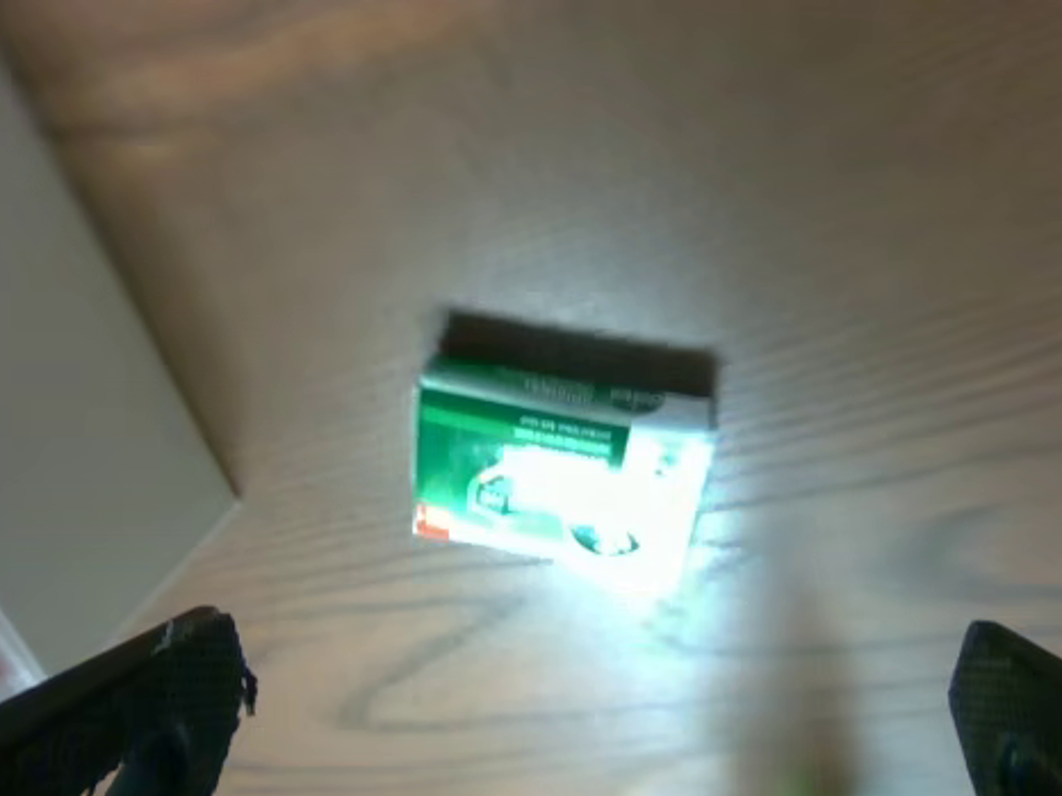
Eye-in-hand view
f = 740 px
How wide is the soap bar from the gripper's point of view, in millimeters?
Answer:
That'd be about 54 mm.
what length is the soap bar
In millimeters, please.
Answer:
83 mm.
